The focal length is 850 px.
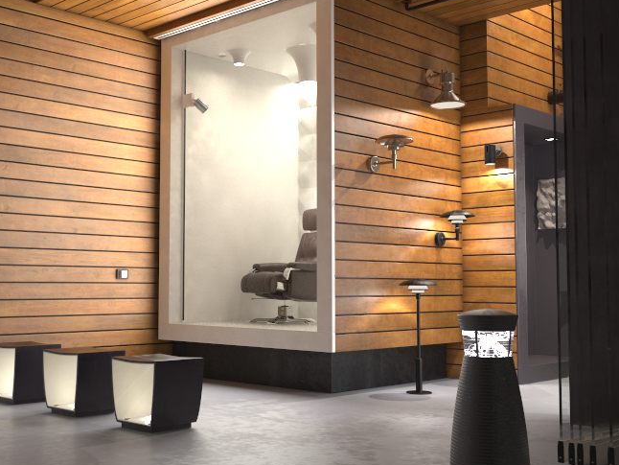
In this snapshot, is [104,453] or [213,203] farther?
[213,203]

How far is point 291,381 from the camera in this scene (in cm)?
660

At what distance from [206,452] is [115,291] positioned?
3.34 metres

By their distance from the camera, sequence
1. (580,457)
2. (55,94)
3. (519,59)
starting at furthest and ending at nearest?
(519,59), (55,94), (580,457)

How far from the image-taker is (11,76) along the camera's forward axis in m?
6.52

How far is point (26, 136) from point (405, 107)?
120 inches

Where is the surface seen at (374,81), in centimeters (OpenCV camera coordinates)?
(50, -116, 660)

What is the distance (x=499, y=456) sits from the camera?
3.72 metres

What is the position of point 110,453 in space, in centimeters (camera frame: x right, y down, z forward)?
(-95, 105, 399)

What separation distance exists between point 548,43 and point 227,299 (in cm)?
388

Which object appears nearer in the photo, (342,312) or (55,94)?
(342,312)

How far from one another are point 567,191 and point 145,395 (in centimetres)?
262

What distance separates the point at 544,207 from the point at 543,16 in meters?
1.81

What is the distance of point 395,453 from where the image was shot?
4092 mm

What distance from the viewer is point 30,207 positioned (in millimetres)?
6586

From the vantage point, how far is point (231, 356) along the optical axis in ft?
23.2

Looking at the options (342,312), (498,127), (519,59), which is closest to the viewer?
(342,312)

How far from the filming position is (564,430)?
386 centimetres

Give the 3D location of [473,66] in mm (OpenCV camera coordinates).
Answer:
(1414, -1432, 7427)

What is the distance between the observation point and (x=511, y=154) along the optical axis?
7.15 metres

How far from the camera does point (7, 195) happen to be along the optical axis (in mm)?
6448

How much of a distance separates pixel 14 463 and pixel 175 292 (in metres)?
3.72

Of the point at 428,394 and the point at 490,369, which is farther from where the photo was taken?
the point at 428,394
